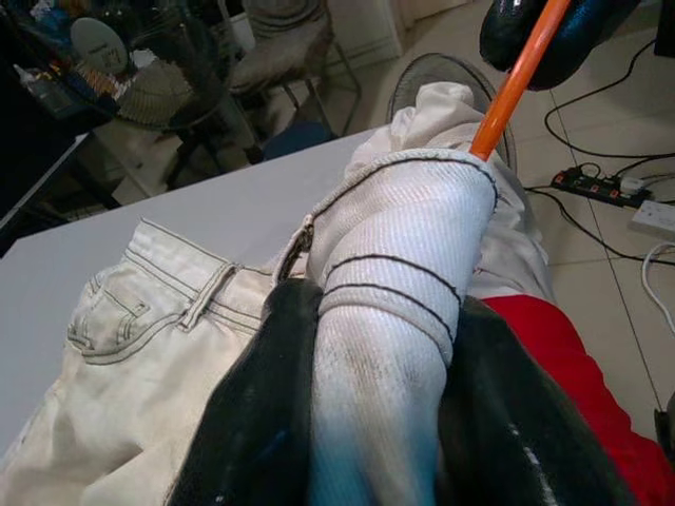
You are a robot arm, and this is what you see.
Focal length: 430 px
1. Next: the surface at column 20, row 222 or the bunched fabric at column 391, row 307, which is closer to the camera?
The bunched fabric at column 391, row 307.
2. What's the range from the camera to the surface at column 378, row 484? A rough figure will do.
6 centimetres.
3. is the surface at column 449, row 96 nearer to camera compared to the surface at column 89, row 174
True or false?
True.
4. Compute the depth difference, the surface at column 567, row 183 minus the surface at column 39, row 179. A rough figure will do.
31 centimetres.
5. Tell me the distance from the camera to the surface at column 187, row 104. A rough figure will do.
89 centimetres.
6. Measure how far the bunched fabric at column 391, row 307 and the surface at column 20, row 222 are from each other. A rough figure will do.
97 centimetres.
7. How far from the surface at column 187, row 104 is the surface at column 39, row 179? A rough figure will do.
33 centimetres.
